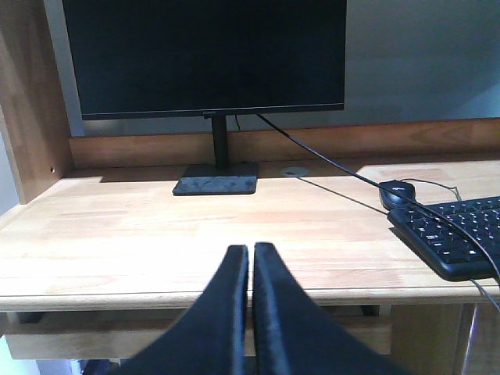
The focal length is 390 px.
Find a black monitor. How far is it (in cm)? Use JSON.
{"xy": [205, 55], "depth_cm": 75.3}
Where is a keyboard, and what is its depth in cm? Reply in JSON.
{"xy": [453, 235], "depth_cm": 53.8}
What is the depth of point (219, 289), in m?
0.089
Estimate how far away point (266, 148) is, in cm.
95.9
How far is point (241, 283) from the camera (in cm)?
9.1
